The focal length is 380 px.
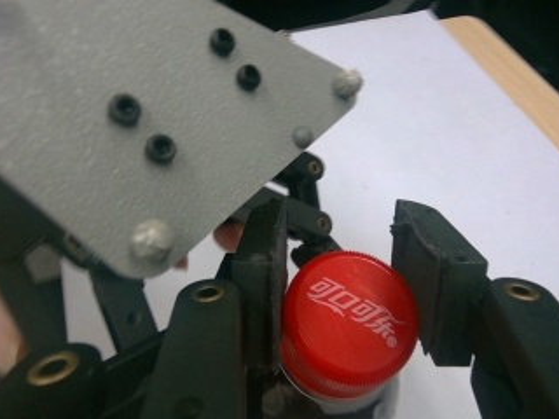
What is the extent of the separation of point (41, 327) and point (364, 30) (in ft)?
1.70

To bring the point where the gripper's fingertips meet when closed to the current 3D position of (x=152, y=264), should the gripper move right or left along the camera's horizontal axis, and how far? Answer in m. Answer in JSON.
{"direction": "left", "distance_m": 0.033}

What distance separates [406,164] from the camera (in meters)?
0.38

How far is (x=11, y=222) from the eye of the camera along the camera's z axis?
0.262 ft

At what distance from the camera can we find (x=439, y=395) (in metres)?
0.26

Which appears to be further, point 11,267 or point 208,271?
point 208,271

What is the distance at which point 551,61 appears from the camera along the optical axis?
1.34 meters

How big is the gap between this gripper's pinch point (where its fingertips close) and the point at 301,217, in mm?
25

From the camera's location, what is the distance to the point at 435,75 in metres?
0.45

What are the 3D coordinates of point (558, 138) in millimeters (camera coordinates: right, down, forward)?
(328, -83, 422)

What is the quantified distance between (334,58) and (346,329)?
0.45m

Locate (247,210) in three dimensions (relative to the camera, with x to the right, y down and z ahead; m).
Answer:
(-0.010, 0.000, 0.120)

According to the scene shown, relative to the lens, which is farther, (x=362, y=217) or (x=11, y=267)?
(x=362, y=217)

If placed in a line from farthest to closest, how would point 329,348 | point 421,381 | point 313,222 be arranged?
1. point 421,381
2. point 313,222
3. point 329,348

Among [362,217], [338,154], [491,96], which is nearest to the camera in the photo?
[362,217]

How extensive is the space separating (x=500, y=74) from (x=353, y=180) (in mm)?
291

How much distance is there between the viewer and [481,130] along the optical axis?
405 mm

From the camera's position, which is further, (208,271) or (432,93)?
(432,93)

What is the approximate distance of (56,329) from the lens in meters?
0.08

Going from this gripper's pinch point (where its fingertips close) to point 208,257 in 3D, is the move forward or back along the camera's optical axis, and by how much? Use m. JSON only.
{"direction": "forward", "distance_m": 0.208}

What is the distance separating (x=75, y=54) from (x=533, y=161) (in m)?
0.45

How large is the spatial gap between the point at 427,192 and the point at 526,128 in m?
0.17

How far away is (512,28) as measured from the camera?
1.37 metres

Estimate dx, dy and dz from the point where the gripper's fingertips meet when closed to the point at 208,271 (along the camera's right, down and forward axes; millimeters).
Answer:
(-73, 44, 201)

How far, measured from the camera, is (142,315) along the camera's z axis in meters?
0.09

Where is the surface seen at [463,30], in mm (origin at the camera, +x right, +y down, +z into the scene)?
(268, -261, 530)

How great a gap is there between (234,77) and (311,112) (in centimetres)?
1.5
